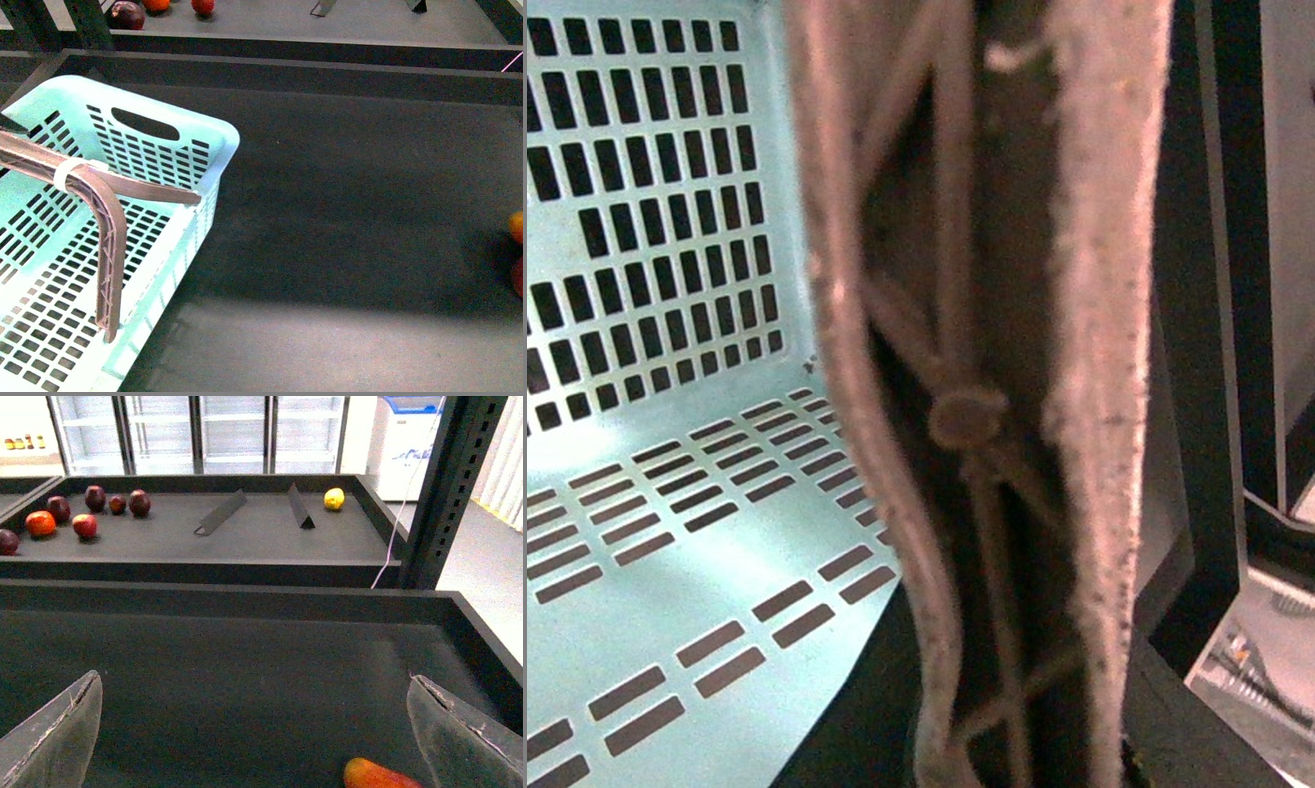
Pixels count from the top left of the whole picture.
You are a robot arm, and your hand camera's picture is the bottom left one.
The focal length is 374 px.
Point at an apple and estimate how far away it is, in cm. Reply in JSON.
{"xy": [84, 525], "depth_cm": 113.9}
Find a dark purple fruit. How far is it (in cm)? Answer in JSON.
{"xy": [1, 542], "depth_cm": 102.5}
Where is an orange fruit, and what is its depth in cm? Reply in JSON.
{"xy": [40, 522], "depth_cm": 116.4}
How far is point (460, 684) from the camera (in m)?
0.64
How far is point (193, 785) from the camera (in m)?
0.49
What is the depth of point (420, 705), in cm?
9.5
